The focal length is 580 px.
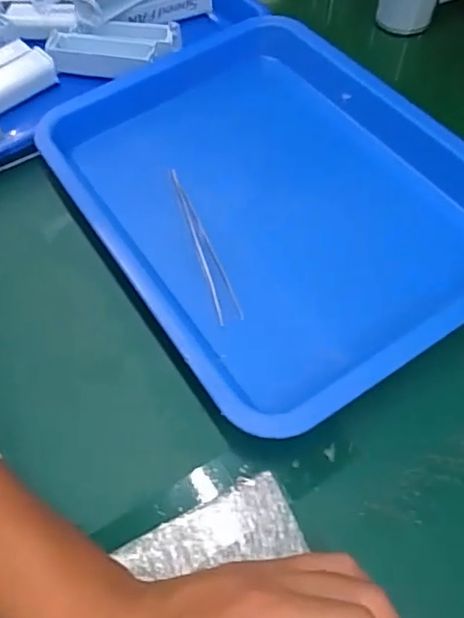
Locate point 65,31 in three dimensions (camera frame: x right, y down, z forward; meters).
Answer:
(-0.158, -0.265, 0.522)

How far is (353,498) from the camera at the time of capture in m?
0.34

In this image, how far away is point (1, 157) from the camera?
454 millimetres

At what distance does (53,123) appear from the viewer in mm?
467

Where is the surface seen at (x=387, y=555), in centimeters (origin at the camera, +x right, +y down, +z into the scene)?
(8.2, 13.1, 32.7)

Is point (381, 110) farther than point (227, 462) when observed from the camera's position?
Yes

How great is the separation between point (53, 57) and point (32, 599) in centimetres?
44.2

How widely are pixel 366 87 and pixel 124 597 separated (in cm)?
40.2

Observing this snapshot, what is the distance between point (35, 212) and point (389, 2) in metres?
0.40

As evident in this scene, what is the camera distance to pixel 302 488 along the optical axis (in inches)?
13.54

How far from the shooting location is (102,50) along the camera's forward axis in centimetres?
50.7

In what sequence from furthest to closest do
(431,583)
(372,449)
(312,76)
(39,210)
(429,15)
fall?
(429,15) → (312,76) → (39,210) → (372,449) → (431,583)

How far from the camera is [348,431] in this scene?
0.36m

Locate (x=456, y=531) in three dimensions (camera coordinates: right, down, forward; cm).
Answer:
(12.0, 11.9, 33.4)

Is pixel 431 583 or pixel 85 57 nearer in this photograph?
pixel 431 583

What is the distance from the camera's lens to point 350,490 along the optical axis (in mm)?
342

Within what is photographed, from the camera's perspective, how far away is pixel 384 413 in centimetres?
36.0

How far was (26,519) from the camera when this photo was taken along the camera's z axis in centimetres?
30.2

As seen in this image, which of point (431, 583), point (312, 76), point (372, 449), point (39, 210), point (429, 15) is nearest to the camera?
point (431, 583)

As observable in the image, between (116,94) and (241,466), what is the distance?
12.75 inches

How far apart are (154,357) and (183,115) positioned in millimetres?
243

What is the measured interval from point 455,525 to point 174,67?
0.40 metres

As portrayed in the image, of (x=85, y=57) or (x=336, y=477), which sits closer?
(x=336, y=477)
